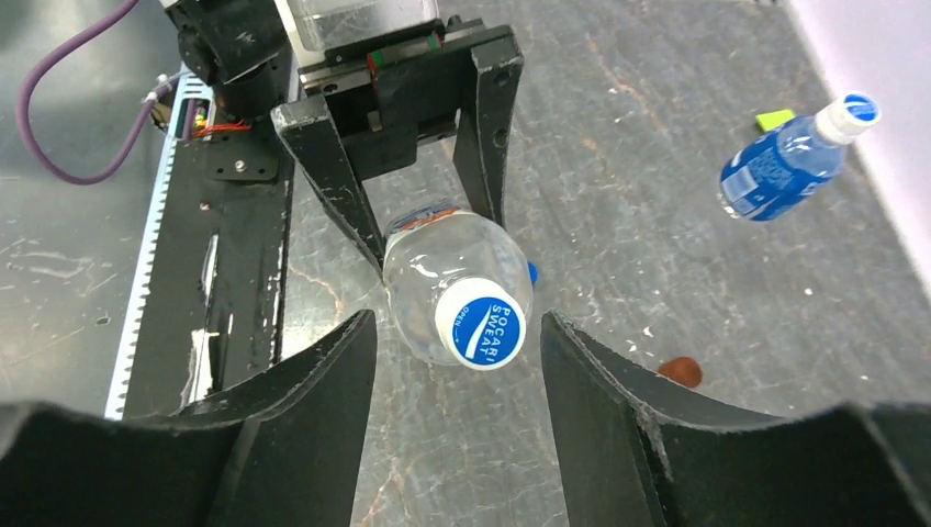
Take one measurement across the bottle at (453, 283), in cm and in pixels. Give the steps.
Physical size ≈ 6.6 cm
Edge pixels: (383, 277), (532, 291)
Size in pixels = √((532 - 383)² + (291 - 277)²) = 150 px
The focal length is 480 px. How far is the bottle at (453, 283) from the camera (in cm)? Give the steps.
Distance = focal length × physical size / size in pixels = 480 × 6.6 / 150 = 21.1 cm
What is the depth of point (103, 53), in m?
0.520
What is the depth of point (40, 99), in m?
0.487
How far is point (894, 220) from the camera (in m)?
0.571
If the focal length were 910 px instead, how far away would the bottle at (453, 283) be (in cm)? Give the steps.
Distance = focal length × physical size / size in pixels = 910 × 6.6 / 150 = 40.0 cm
